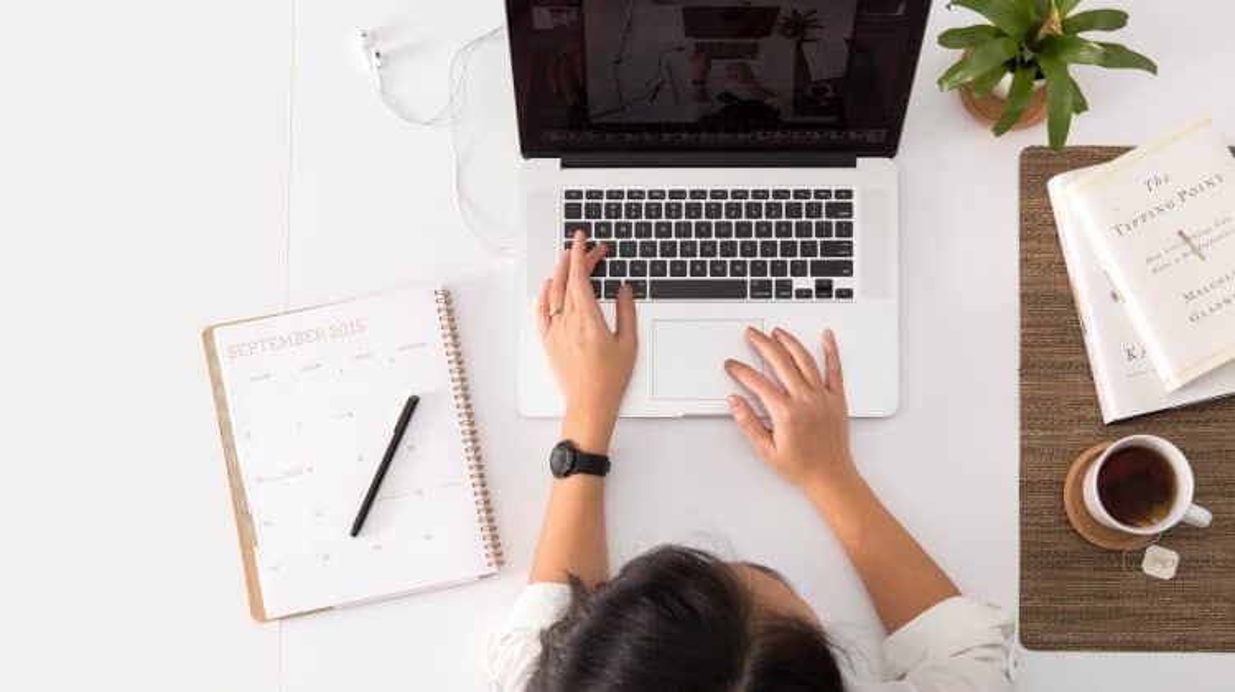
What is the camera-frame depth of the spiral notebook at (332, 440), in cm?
88.7
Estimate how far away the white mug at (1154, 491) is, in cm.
80.7
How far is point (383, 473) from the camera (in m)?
0.878
